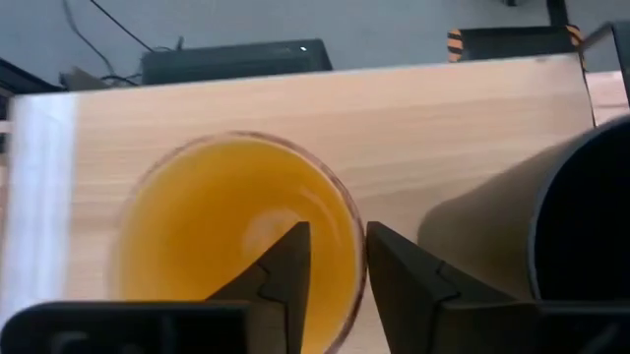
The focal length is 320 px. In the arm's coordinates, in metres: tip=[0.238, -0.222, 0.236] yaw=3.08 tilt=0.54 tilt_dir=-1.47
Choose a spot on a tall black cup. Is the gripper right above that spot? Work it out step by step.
Tall black cup: at (533, 232)
Where the gripper would land: (344, 234)
Offset right in the picture ≈ 0.045 m
Offset up in the picture ≈ 0.000 m
Picture right, in the arm's axes = (cos(yaw), sin(yaw)) = (cos(3.08), sin(3.08)) = (-0.998, 0.062)
Picture up, in the arm's axes = (-sin(yaw), cos(yaw)) = (-0.062, -0.998)
Move = offset right * picture right + offset up * picture up = 0.045 * (-0.998, 0.062) + 0.000 * (-0.062, -0.998) = (-0.045, 0.003) m
Target = tip + move = (0.238, -0.222) + (-0.045, 0.003) = (0.193, -0.219) m
Distance to move = sqrt((-0.045)^2 + 0.003^2) = 0.045 m
Lined up (within 0.02 m)? 0.045 >= 0.02, so no
